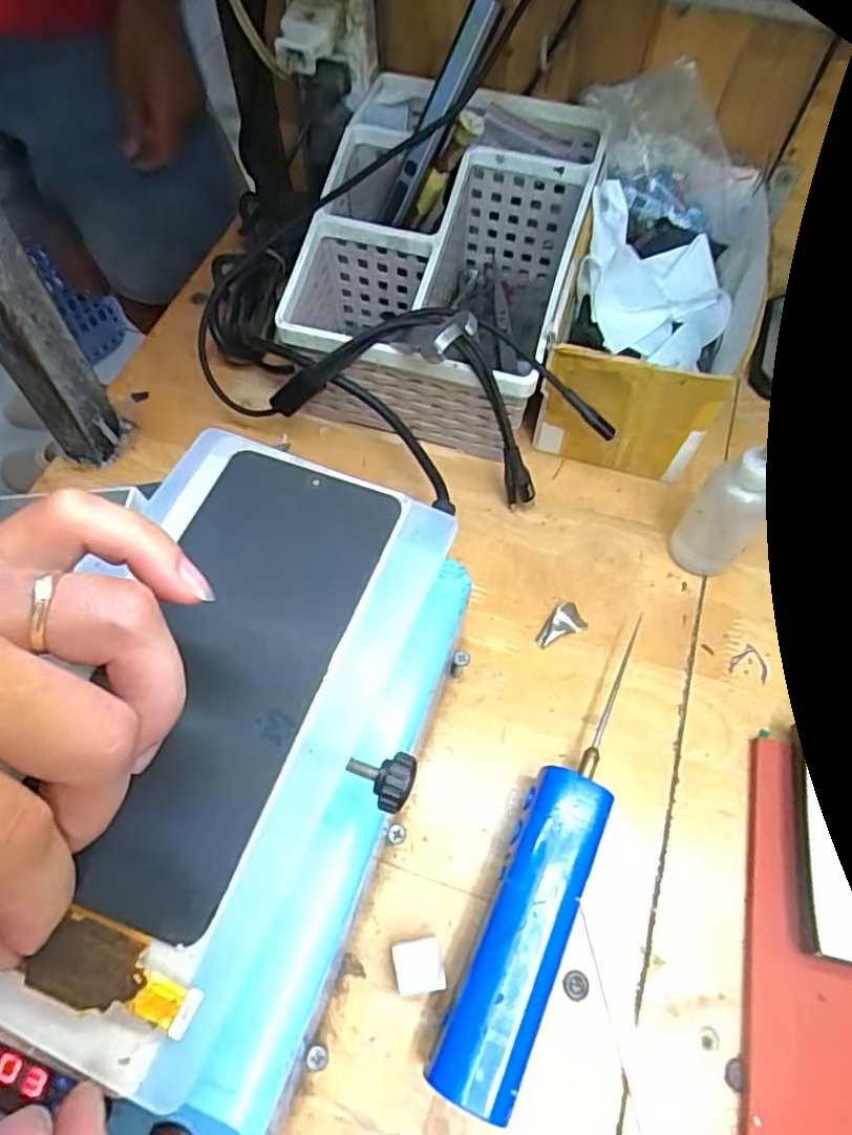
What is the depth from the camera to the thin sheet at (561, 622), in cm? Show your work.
Edges: (535, 641), (583, 619)
Actual size across the line of sight ≈ 2.9 cm
Apparent size = √((583 − 535)² + (641 − 619)²) = 53 px
Focal length ≈ 660 px
Depth = focal length × actual size / apparent size = 660 × 2.9 / 53 = 36.1 cm
